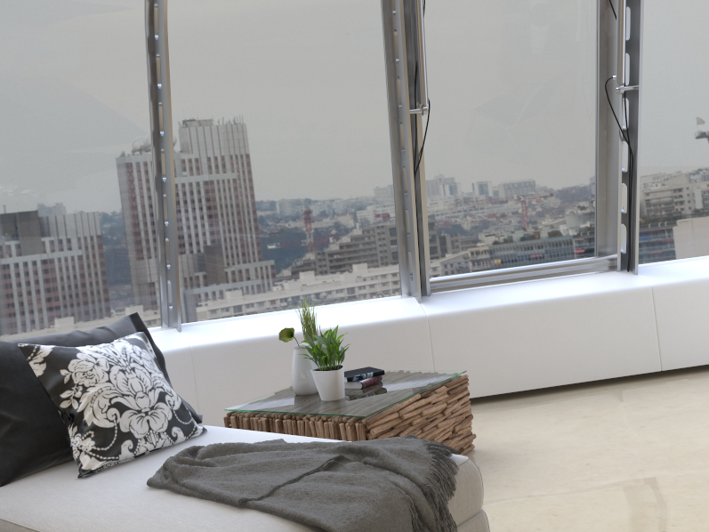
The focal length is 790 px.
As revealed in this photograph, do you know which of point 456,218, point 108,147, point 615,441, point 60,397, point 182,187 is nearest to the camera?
point 60,397

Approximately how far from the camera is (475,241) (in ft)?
18.5

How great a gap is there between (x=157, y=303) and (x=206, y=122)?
129 cm

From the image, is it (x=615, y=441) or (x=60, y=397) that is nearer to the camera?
(x=60, y=397)

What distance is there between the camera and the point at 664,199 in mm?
5768

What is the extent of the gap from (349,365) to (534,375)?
1235mm

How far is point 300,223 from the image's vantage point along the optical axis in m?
5.42

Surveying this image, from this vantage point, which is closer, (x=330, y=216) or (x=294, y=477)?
(x=294, y=477)

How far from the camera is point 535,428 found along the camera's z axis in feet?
14.9

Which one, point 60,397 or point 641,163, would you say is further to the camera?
point 641,163

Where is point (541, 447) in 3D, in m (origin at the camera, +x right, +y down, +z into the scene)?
(0.97, 0.94, 4.15)

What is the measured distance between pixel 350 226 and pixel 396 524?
337cm

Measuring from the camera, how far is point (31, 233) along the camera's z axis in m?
4.73

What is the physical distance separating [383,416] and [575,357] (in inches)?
86.6

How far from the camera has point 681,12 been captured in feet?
17.6

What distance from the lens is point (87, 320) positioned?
510 centimetres

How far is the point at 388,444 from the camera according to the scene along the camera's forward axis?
8.88 feet

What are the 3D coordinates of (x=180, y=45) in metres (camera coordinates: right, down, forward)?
(-1.11, -1.40, 4.95)

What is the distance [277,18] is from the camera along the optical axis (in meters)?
4.98

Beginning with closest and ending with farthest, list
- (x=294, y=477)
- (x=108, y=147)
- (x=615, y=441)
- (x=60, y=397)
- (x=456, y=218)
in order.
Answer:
(x=294, y=477) → (x=60, y=397) → (x=615, y=441) → (x=108, y=147) → (x=456, y=218)

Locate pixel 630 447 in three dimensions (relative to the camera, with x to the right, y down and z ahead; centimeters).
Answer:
(137, 90, 399)

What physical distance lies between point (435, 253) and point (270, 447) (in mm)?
3064

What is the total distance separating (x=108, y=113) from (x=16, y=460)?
2.54 meters
